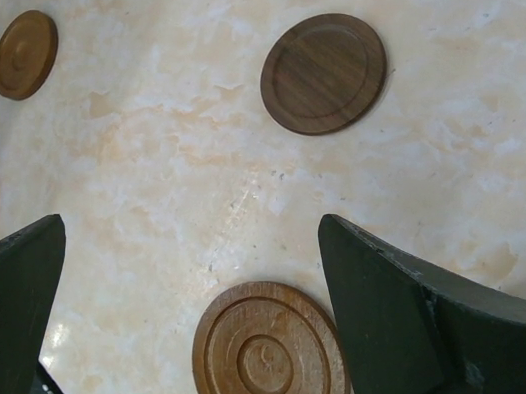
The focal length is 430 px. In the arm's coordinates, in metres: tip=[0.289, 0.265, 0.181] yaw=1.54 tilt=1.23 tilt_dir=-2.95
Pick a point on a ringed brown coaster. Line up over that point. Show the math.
Ringed brown coaster: at (325, 63)
Where the gripper would land: (330, 257)
Error right in the picture ≈ 0.013 m
Error up in the picture ≈ 0.133 m
Picture right, in the arm's axes = (cos(yaw), sin(yaw)) = (cos(1.54), sin(1.54)) = (0.031, 1.000)
Picture up, in the arm's axes = (-sin(yaw), cos(yaw)) = (-1.000, 0.031)
Move = error right × picture right + error up × picture up = 0.013 × (0.031, 1.000) + 0.133 × (-1.000, 0.031) = (-0.133, 0.017) m
New position = tip + move = (0.289, 0.265) + (-0.133, 0.017) = (0.156, 0.282) m
Length of the move = √((-0.133)² + 0.017²) = 0.134 m
Already lined up (within 0.02 m)? 0.134 ≥ 0.02, so no
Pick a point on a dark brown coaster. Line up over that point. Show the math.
Dark brown coaster: at (24, 56)
Where the gripper would land: (330, 257)
Error right in the picture ≈ -0.335 m
Error up in the picture ≈ 0.247 m
Picture right, in the arm's axes = (cos(yaw), sin(yaw)) = (cos(1.54), sin(1.54)) = (0.031, 1.000)
Picture up, in the arm's axes = (-sin(yaw), cos(yaw)) = (-1.000, 0.031)
Move = error right × picture right + error up × picture up = -0.335 × (0.031, 1.000) + 0.247 × (-1.000, 0.031) = (-0.257, -0.327) m
New position = tip + move = (0.289, 0.265) + (-0.257, -0.327) = (0.032, -0.062) m
Length of the move = √((-0.257)² + (-0.327)²) = 0.416 m
Already lined up (within 0.02 m)? 0.416 ≥ 0.02, so no
